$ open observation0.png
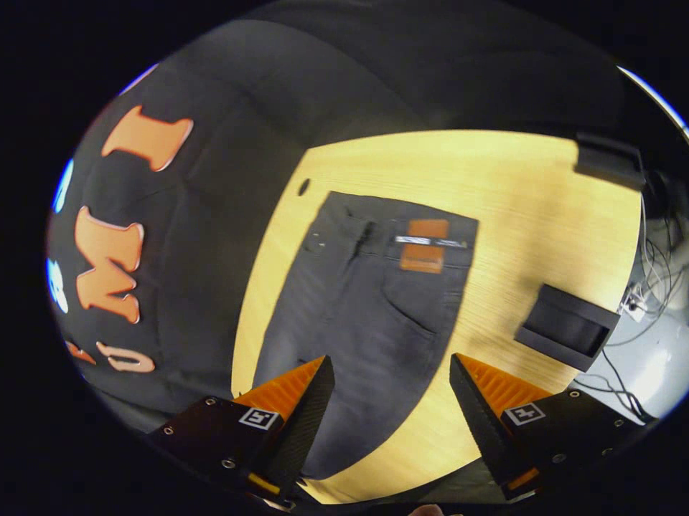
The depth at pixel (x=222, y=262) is 61.8 cm.
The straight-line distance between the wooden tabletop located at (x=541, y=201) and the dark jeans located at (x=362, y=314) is 24.1 cm.
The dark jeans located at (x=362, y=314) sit 26.9 cm from the camera.
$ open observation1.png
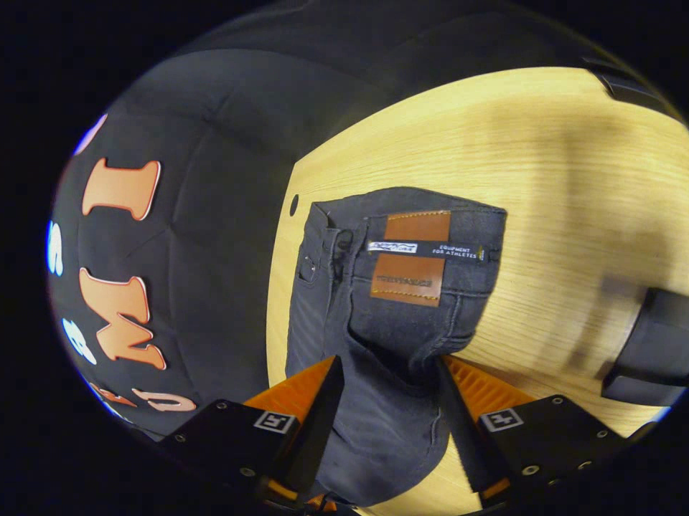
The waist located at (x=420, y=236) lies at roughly 14.0 cm from the camera.
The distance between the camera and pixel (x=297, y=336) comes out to 35.2 cm.
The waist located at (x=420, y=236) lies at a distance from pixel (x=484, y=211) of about 4.5 cm.
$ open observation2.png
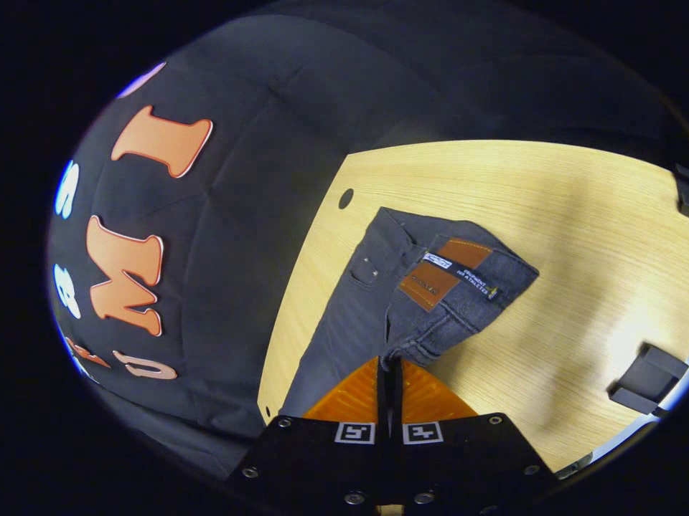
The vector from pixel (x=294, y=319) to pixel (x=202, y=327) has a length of 32.0 cm.
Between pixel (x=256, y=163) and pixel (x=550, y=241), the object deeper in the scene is pixel (x=256, y=163).
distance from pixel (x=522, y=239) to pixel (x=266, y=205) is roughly 53.9 cm
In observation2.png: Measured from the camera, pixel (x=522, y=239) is 15.5 cm away.
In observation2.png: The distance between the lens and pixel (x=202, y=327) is 57.2 cm.
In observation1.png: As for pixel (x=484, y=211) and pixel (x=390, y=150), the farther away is pixel (x=390, y=150).
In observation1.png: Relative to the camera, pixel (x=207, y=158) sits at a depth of 47.1 cm.
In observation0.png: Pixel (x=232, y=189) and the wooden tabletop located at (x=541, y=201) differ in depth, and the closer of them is the wooden tabletop located at (x=541, y=201).
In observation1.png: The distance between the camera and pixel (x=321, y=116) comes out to 54.0 cm.
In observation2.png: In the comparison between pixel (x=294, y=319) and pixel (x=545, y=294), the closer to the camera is pixel (x=545, y=294).
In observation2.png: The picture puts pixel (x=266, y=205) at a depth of 54.2 cm.
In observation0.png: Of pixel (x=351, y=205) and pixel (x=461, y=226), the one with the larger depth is pixel (x=351, y=205).
